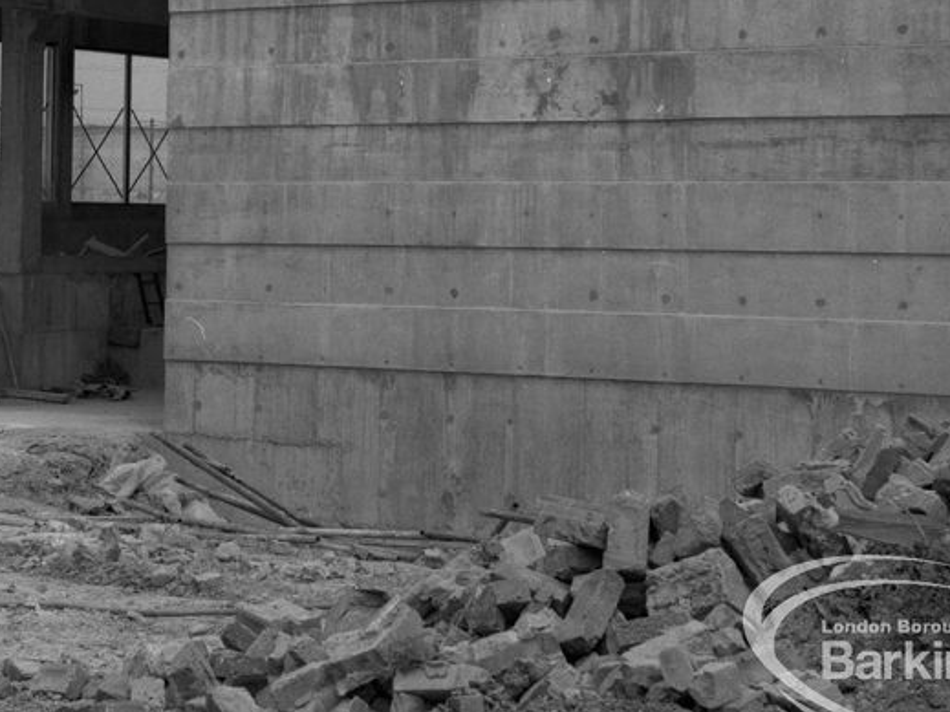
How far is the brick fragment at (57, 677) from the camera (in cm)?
1116.4
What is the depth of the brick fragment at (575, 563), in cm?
1078.9
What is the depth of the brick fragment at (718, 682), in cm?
862.5
